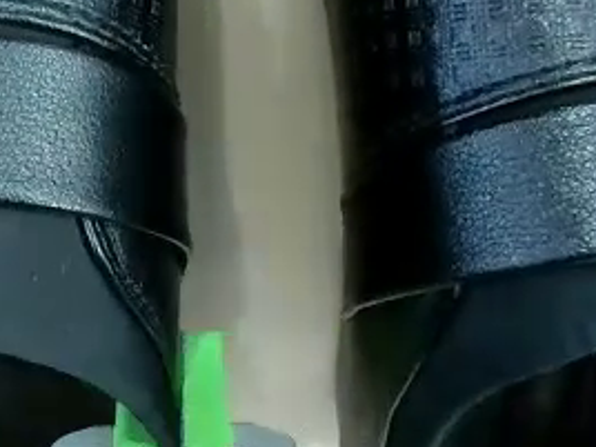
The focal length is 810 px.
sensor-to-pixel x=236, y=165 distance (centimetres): 19.9
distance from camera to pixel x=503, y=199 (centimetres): 11.2
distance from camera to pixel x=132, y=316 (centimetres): 10.7
